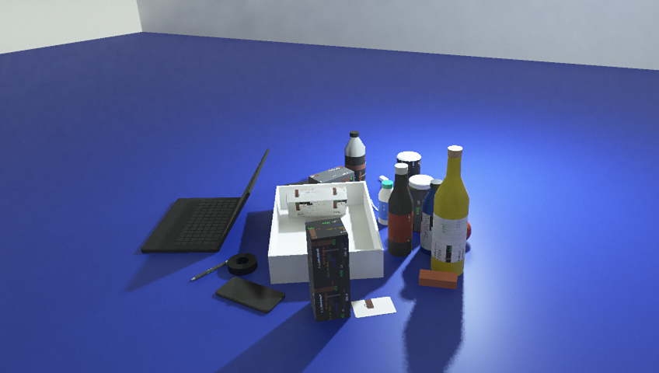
### Say whether the pen near <209, 270> sits closer to the lens than the spot at pixel <391, 149> does. (Y/N)
Y

### Which is nearer in depth, the laptop near <199, 222> or the spot at pixel <348, 134>? Answer in a sentence.
The laptop near <199, 222> is the nearer one.

### What distance separates the bottle near <355, 156> from the camera in m? Tell me briefly.
1.57m from the camera.

### Find the depth of the spot at pixel <370, 216>. In m, please. Answer in a sentence.
It's 1.33m away.

### What depth does the camera see the spot at pixel <291, 195> at in m? Tell me briefly.
1.37m from the camera.

### Would you say the spot at pixel <266, 245> is behind the spot at pixel <175, 135>, depth-wise, from the camera's view? (Y/N)
N

### Less than 1m from the camera: is that where the spot at pixel <378, 219> is? (Y/N)
N

